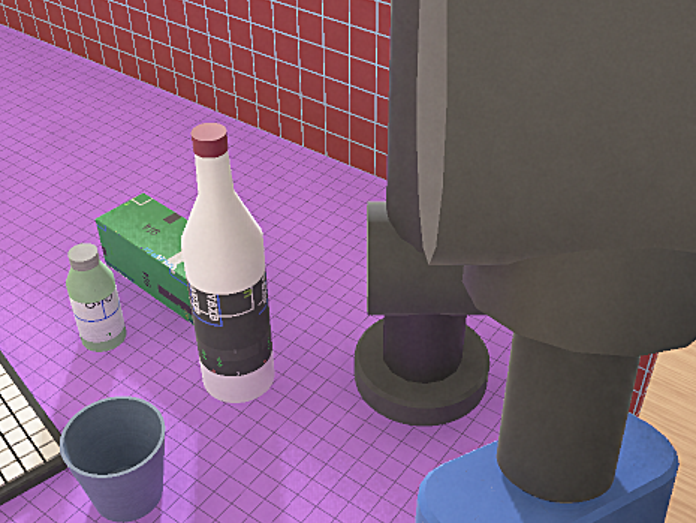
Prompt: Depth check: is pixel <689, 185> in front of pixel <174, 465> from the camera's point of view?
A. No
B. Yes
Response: B

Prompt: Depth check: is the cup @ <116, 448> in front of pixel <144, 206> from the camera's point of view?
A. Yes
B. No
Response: A

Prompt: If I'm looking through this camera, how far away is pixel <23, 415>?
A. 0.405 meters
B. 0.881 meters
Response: B

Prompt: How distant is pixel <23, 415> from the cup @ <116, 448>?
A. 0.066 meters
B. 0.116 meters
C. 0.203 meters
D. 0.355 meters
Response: B

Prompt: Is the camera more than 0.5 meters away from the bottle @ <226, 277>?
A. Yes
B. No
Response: A

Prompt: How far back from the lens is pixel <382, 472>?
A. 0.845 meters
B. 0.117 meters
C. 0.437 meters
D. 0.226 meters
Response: A

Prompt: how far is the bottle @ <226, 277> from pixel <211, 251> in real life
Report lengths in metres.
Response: 0.030 meters

